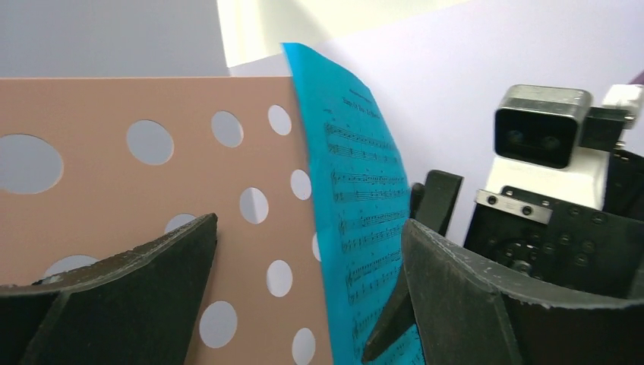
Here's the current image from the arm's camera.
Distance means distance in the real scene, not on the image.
The segment joining pixel (555, 280) and pixel (136, 336) has a length of 20.1 centimeters.
The z-distance from the camera to pixel (555, 280) is 17.9 centimeters.
Looking through the camera, pixel (78, 138) is about 11.9 centimeters away.
Comparing pixel (478, 197) and pixel (434, 18), the smaller distance from the camera belongs to pixel (478, 197).
Pixel (303, 290) lies at roughly 19.1 centimeters from the camera.
